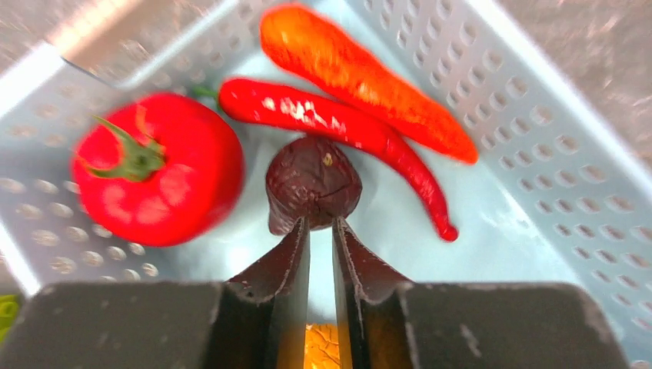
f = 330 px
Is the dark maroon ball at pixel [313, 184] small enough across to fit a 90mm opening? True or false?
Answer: true
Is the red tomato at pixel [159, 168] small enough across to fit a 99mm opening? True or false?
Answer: true
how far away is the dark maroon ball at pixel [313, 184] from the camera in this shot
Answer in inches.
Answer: ~6.3in
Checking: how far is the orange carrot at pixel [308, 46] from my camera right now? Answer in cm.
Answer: ~16.8cm
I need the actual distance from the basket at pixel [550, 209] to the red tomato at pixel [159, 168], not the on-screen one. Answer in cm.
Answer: ~19.4cm
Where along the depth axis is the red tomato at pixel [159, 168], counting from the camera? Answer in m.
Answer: ~0.150m
